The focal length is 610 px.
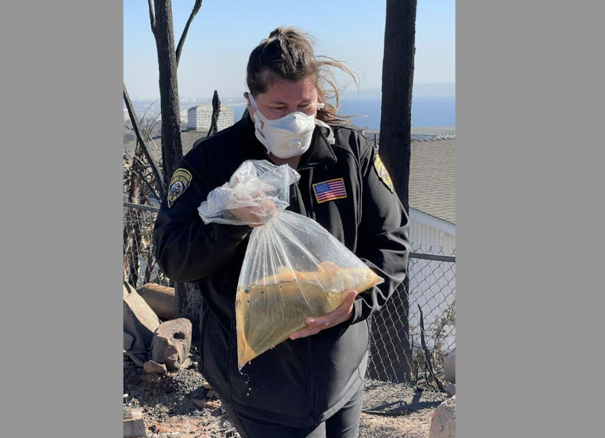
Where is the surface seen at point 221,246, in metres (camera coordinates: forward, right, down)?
(1.75, -0.23, 0.08)

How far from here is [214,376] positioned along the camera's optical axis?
2.03m

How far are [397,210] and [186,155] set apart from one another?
0.73 meters

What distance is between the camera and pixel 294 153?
6.57ft

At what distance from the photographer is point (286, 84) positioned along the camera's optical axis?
1899 mm

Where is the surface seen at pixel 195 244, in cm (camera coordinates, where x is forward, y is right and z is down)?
(177, -31, 7)

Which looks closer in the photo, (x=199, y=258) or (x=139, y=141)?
(x=199, y=258)

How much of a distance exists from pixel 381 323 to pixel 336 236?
403 cm

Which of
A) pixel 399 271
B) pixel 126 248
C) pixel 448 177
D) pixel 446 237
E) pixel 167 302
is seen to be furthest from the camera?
pixel 448 177

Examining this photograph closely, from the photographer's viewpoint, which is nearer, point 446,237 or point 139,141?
point 139,141

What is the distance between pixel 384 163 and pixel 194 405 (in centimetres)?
299

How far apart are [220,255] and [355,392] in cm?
71

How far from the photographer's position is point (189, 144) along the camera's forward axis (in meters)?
16.7

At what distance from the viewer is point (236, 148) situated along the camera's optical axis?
1.99 m

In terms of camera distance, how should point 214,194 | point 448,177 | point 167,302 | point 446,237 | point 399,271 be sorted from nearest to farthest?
point 214,194, point 399,271, point 167,302, point 446,237, point 448,177

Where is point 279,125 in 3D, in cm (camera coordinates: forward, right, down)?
(192, -7, -29)

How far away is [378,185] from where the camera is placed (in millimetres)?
2047

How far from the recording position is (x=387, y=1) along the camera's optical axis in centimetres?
553

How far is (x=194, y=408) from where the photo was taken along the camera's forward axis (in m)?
3.99

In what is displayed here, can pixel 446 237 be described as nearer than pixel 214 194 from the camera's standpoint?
No

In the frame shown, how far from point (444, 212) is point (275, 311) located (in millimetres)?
12053

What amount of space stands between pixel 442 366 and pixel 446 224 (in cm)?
691

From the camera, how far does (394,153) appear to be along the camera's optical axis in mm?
5914
